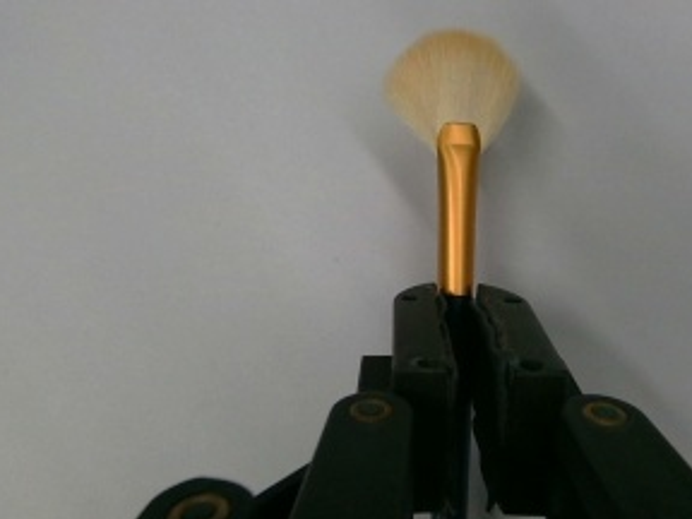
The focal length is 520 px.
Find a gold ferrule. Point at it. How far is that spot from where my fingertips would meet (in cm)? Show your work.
Where the fingertips would meet: pixel (444, 328), depth ≈ 11.2 cm
Gold ferrule: pixel (457, 145), depth ≈ 9.3 cm
Ahead = object depth - fingertip depth = 9.3 - 11.2 = -1.9 cm
Right of the fingertips ≈ 0.1 cm
Down from the fingertips ≈ -3.4 cm
Straight-line distance = √(ahead² + right² + down²) = √((-1.9)² + 0.1² + (-3.4)²) = 3.9 cm
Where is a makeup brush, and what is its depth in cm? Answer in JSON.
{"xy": [450, 78], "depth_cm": 9.6}
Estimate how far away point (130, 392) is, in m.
0.124
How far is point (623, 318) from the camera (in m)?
0.118
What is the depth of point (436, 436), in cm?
7.3
